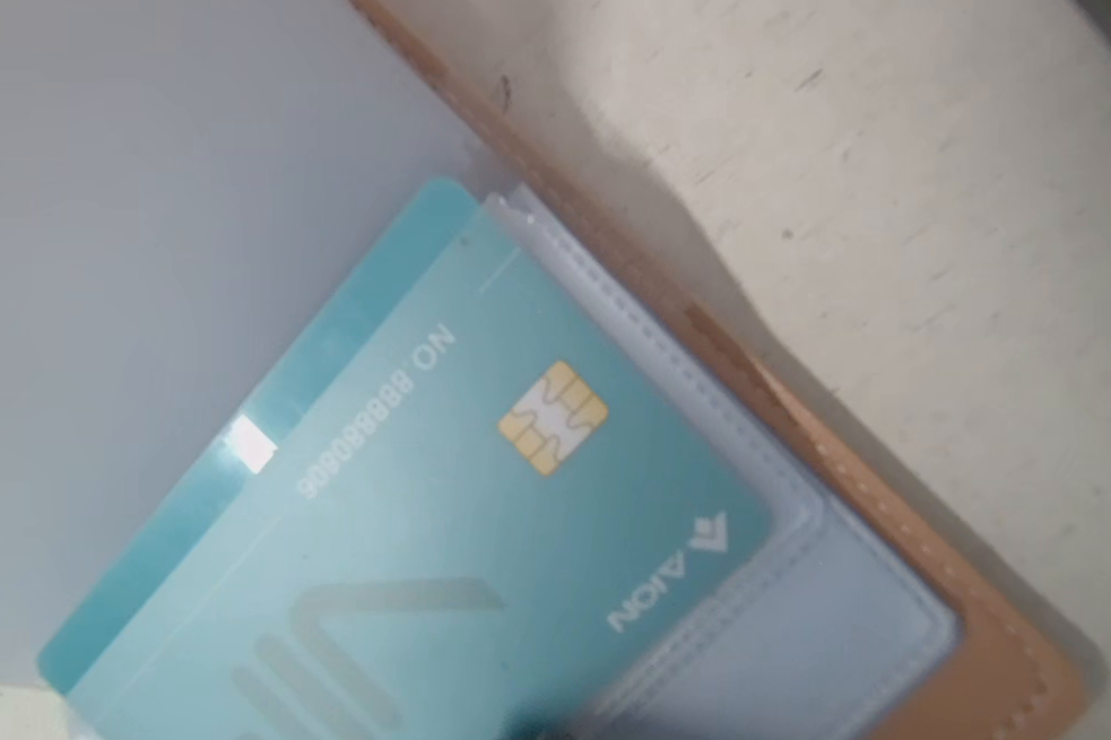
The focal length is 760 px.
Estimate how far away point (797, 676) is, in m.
0.09
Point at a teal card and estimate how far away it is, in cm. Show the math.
Location: (492, 516)
Opposite edges: (266, 446), (537, 728)
Span in the image = √((537 - 266)² + (728 - 446)²) = 391 px
Real span ≈ 4.7 cm
Depth = focal length × real span / span in the image = 760 × 4.7 / 391 = 9.1 cm
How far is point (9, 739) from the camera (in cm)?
13.6
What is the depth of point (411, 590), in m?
0.10
